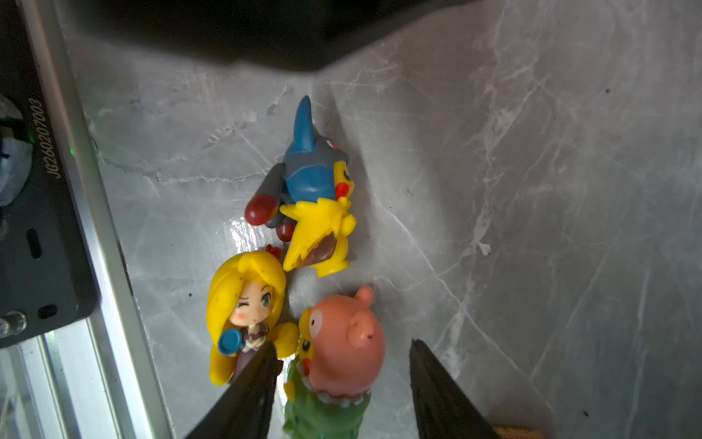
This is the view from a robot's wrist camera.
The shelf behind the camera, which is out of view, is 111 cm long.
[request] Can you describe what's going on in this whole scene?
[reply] Three small, colourful toy figures are grouped on a grey surface with pale veins: one with long yellow hair, one in blue and yellow, and one with a pink hood and a green lower part. Dark gripper fingers reach in from the bottom edge, and a metal-edged frame with a black plate runs along the left side.
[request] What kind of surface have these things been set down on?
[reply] A grey, marble-patterned surface
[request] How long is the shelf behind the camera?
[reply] The shelf behind the camera is 111 cm long.
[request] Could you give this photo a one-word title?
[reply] Figurines
[request] What depth would a depth sensor at the camera report for the pink figurine @ 342,330 in centimetres? Tell me briefly.
[reply] Approximately 10.1 cm.
[request] Verify: the yellow-haired figurine @ 244,304 has smaller depth from the camera than point 159,408. (yes/no)
[reply] Yes.
